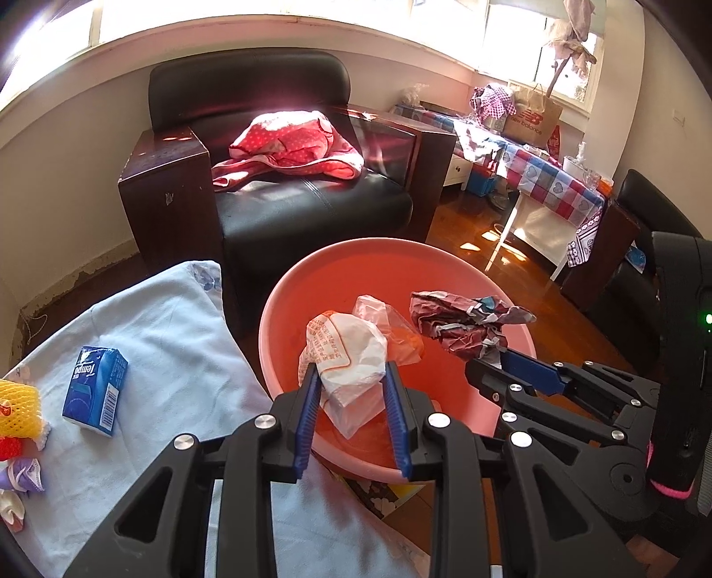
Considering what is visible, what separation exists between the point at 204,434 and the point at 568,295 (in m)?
1.50

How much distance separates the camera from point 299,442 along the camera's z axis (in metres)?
0.07

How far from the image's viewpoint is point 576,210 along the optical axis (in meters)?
0.88

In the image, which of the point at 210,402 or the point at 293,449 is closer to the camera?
the point at 293,449

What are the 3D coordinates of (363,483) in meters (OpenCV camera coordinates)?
(0.014, 0.243, 0.310)

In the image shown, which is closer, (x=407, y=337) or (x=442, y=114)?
(x=407, y=337)

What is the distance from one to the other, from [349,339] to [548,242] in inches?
56.87

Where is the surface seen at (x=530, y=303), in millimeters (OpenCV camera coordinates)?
(792, 6, 1044)

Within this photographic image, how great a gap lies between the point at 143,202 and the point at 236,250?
235mm

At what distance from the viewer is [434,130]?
67.7cm

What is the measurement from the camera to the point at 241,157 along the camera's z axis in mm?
658

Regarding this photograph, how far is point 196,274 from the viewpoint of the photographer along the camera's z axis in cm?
26.0

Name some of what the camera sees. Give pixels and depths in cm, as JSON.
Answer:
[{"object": "white-and-orange plastic bag", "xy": [345, 351], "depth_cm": 12.2}]

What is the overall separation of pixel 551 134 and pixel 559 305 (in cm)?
104.7

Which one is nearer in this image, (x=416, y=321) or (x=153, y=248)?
(x=416, y=321)

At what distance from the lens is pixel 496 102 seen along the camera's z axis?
1070 millimetres

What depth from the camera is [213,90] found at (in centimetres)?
62.5

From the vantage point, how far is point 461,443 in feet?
0.21
